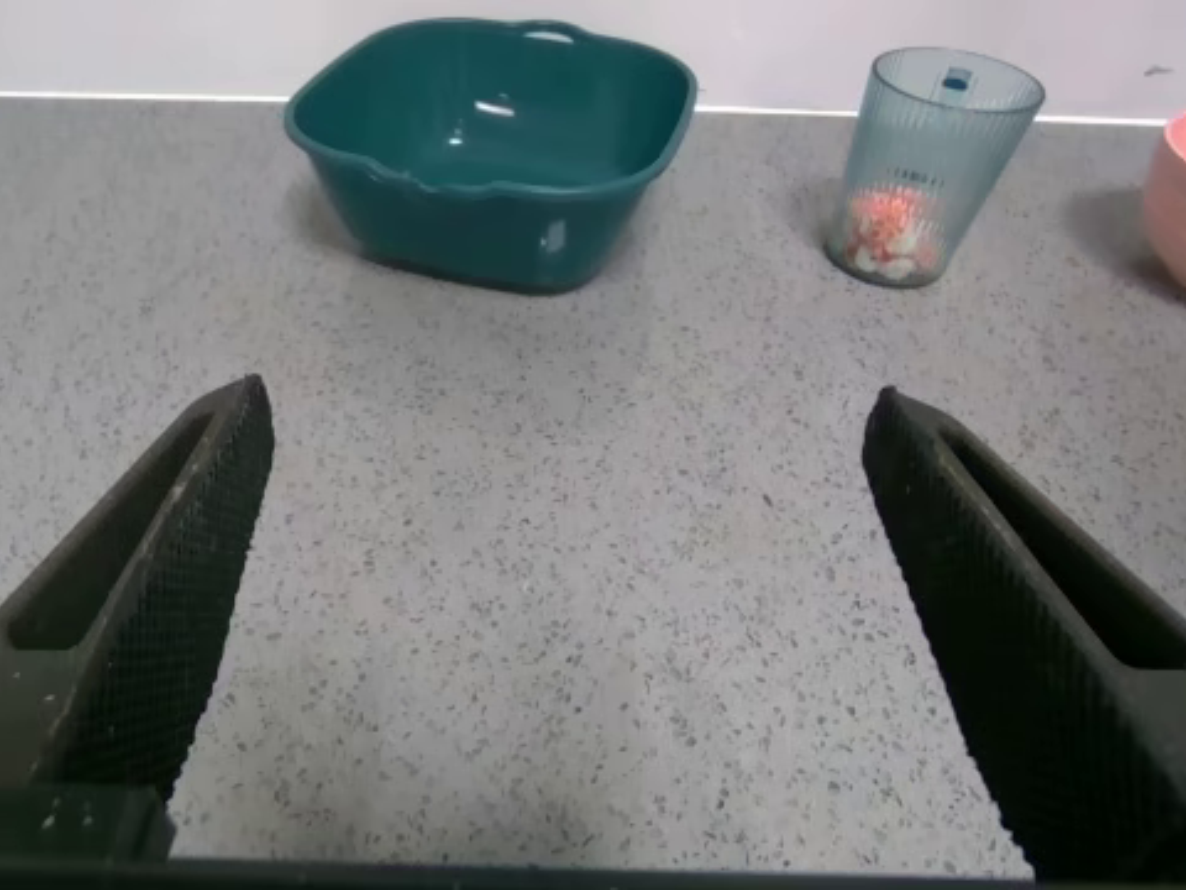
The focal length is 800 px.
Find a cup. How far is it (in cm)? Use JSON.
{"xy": [910, 149], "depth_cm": 40.7}
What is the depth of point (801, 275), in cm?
46.7
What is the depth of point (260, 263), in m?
0.467
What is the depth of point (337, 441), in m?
0.368
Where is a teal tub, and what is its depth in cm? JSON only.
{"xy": [487, 132], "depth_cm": 54.9}
